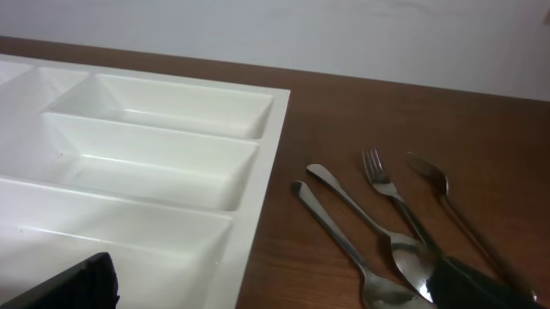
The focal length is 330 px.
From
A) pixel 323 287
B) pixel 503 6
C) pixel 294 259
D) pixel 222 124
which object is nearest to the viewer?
pixel 323 287

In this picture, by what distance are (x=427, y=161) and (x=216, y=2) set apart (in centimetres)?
42.0

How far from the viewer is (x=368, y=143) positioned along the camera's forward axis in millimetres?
437

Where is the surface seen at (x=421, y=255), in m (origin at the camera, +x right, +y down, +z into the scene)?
(0.133, 0.091, 0.297)

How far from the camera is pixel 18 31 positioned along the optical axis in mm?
626

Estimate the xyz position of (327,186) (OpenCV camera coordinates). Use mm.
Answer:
(59, 36, 364)

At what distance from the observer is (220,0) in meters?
0.548

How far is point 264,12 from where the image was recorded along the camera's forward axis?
1.810 ft

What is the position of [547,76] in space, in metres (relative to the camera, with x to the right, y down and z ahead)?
(0.467, -0.133, 0.556)

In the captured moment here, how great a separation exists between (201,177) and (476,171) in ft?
1.092

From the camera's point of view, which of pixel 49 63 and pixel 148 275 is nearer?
pixel 148 275

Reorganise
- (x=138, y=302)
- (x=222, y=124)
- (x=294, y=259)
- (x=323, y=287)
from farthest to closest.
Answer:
1. (x=222, y=124)
2. (x=294, y=259)
3. (x=323, y=287)
4. (x=138, y=302)

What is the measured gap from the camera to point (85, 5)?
1.904 ft

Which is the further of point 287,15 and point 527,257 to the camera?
point 287,15

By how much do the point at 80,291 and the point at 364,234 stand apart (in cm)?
27.4

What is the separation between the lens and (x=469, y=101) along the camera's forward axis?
556 millimetres

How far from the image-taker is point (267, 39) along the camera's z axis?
57.8cm

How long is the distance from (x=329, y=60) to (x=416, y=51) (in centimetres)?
14.8

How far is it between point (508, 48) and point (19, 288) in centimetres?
70.7

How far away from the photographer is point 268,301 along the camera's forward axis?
25.5 cm

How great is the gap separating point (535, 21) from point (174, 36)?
600 millimetres

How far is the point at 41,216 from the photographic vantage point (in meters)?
0.285

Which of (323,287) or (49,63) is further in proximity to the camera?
(49,63)
